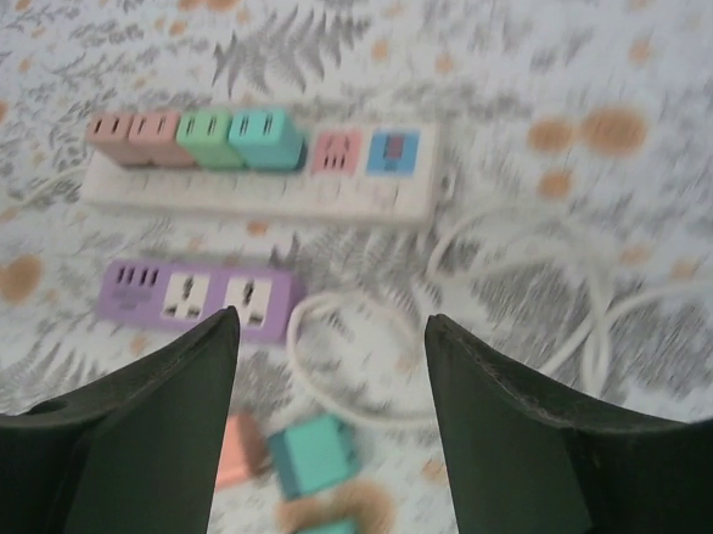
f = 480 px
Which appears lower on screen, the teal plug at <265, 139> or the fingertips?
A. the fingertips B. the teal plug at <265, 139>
A. the fingertips

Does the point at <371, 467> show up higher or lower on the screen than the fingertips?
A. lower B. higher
A. lower

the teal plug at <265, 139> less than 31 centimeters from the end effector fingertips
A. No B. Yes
B. Yes

